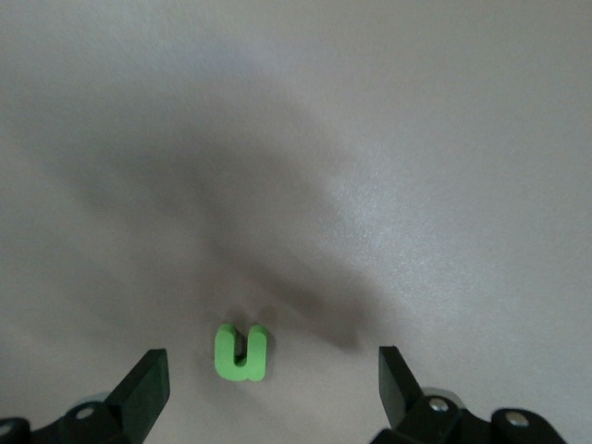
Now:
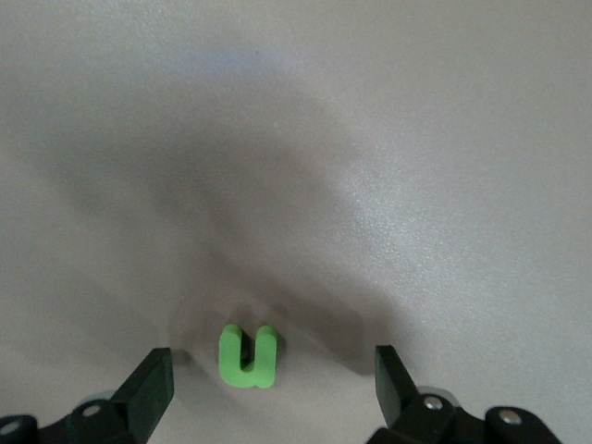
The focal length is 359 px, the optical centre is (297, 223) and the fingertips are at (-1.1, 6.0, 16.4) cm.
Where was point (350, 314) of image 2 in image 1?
[340, 309]
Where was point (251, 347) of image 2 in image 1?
[244, 343]
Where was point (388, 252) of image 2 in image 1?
[378, 251]
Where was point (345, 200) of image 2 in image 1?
[334, 200]
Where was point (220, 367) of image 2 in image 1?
[216, 362]
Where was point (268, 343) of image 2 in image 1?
[260, 340]
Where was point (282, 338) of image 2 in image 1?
[272, 336]
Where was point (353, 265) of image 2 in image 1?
[343, 264]
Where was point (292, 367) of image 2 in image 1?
[283, 359]
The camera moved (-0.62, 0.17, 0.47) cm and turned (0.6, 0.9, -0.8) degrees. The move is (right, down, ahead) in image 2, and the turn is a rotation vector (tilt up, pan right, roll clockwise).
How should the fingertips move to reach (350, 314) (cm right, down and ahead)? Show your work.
Same point in image 1: (340, 309)
Lens distortion: small
Corrected for the turn = (340, 309) rotated by (-0.6, -0.9, 0.8) degrees = (333, 313)
Shift in x = 333 − 350 = -17 px
Pixels from centre = 333 − 297 = 36 px
Depth = (focal length × move right − pixels from centre × move ahead) / shift = (359 × (-0.62) − 36 × 0.47) / (-17) = (-222.58 − 16.92) / (-17) = -239.5 / (-17) = 14.1 cm
Right of the camera = (x − centre x) × depth / focal length = (350 − 297) × 14.1 / 359 = 2.1 cm
Down from the camera = (y − centre y) × depth / focal length = (314 − 223) × 14.1 / 359 = 3.6 cm
From the fingertips = (right, down, depth) − fingertips = (2.1, 3.6, 14.1) − (-1.1, 6.0, 16.4) = (3.2, -2.4, -2.3) cm
Between the fingers? no
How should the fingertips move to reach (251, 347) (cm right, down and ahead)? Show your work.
Same point in image 1: (244, 343)
Lens distortion: small, but there's too little parallax to triangulate reliably
Depth ≈ 15.2 cm
Right of the camera = (x − centre x) × depth / focal length = (251 − 297) × 15.2 / 359 = -1.9 cm
Down from the camera = (y − centre y) × depth / focal length = (347 − 223) × 15.2 / 359 = 5.3 cm
From the fingertips = (right, down, depth) − fingertips = (-1.9, 5.3, 15.2) − (-1.1, 6.0, 16.4) = (-0.8, -0.7, -1.2) cm
Between the fingers? yes
